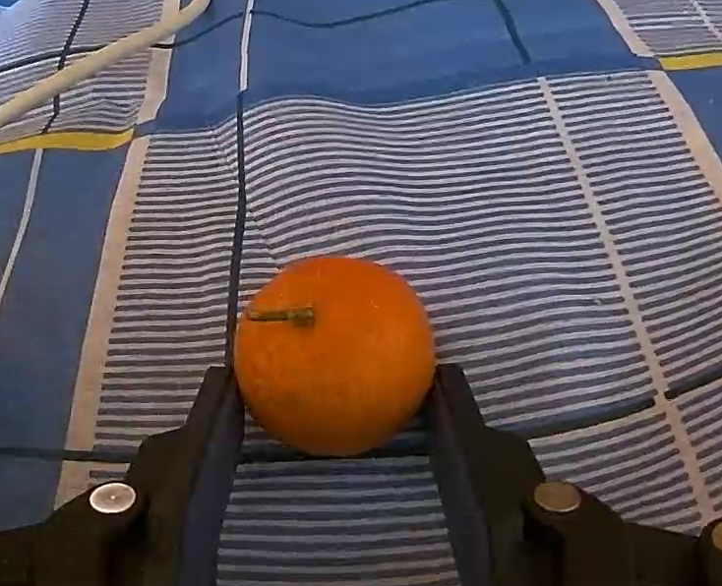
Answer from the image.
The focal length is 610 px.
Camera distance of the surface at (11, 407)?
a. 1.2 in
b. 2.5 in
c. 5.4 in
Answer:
c.
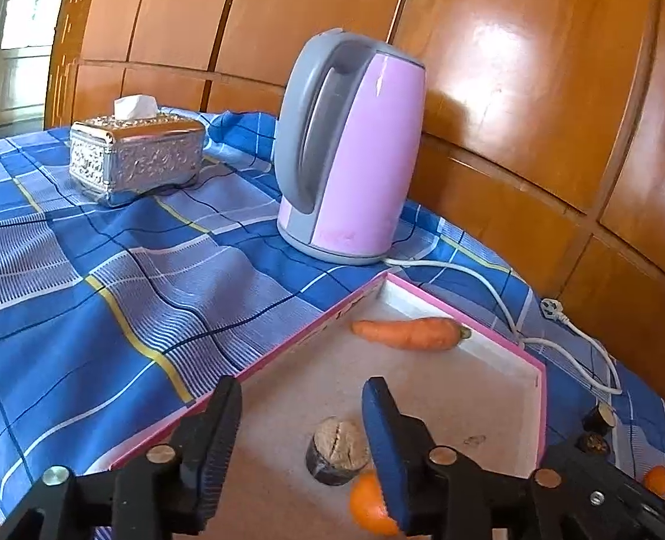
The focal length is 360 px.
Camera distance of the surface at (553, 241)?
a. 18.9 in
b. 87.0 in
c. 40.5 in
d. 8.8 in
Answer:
a.
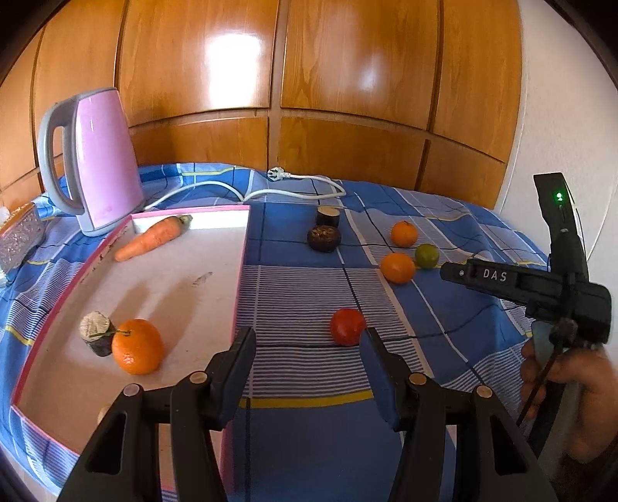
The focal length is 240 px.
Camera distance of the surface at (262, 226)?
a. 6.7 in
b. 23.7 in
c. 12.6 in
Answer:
c.
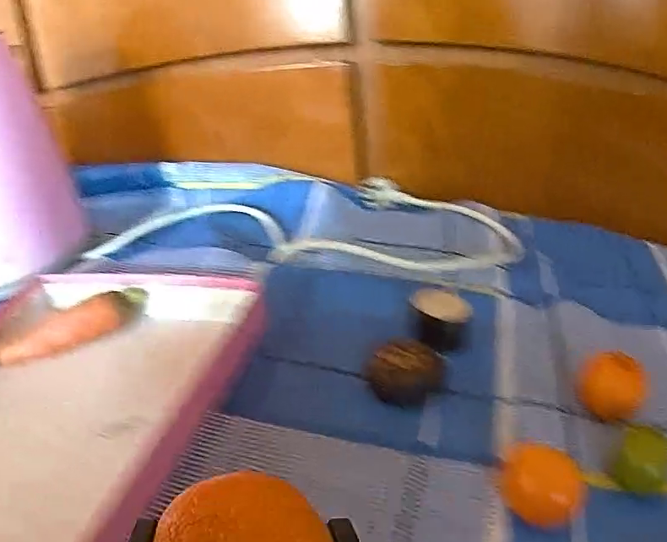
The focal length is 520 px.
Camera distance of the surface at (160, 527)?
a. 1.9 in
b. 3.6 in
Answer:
b.
